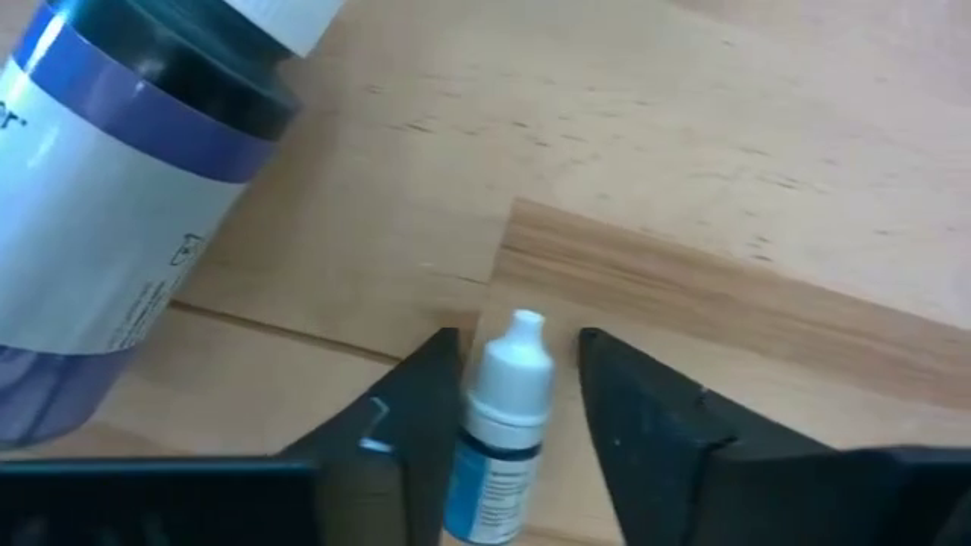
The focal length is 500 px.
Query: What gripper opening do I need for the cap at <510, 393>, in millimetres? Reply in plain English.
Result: The cap at <510, 393>: about 16 mm.
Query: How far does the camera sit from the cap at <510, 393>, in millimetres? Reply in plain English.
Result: Its depth is about 98 mm.
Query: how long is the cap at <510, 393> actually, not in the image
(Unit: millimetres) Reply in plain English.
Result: 28 mm or so.
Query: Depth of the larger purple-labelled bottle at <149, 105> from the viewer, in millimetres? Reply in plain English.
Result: It's roughly 64 mm from the lens.
